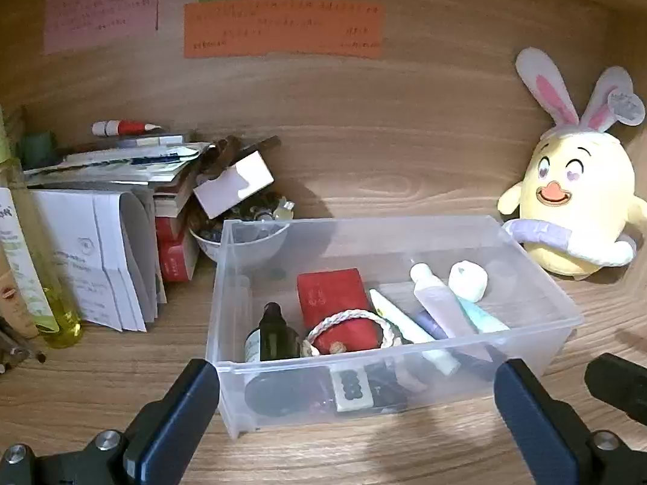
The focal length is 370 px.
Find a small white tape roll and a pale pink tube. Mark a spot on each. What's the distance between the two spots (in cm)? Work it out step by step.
Small white tape roll: at (468, 281), depth ≈ 34.2 cm
Pale pink tube: at (439, 298), depth ≈ 31.3 cm
Gap across the image ≈ 3.7 cm
Depth gap = 34.2 - 31.3 = 2.9 cm
Straight-line distance = sqrt(gap across the image^2 + depth gap^2) = sqrt(3.7^2 + 2.9^2) = 4.7 cm
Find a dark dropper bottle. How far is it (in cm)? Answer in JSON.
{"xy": [271, 334], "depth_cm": 24.0}
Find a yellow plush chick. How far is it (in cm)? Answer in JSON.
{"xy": [578, 201], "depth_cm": 33.6}
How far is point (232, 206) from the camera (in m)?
0.326
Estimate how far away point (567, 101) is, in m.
0.362
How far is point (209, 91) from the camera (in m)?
0.330
